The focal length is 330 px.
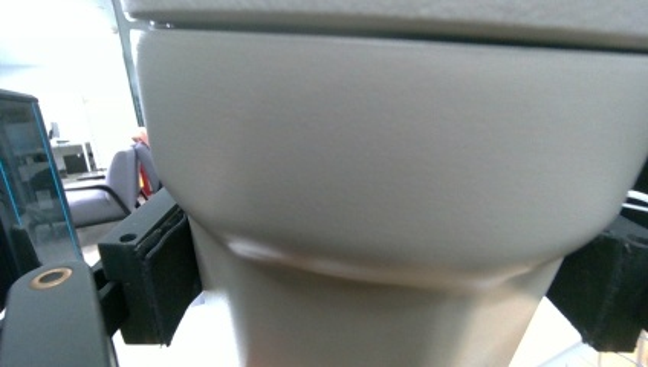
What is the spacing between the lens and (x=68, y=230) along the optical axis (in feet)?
5.050

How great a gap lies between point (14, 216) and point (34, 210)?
179mm

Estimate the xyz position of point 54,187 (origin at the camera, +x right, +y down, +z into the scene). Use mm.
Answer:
(-1209, 16, 1473)

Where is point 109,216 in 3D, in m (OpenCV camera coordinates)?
(-1.991, 0.301, 3.053)

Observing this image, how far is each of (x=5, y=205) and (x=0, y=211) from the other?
0.111ft

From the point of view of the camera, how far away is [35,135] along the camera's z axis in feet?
4.555

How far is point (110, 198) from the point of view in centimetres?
304.3

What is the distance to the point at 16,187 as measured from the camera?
1.160 meters

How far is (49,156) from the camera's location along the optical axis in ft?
4.855

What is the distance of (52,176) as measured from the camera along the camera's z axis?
4.858 feet

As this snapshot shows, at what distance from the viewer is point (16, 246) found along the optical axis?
1069 mm

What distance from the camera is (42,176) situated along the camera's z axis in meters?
1.381

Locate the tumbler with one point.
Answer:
[382,168]
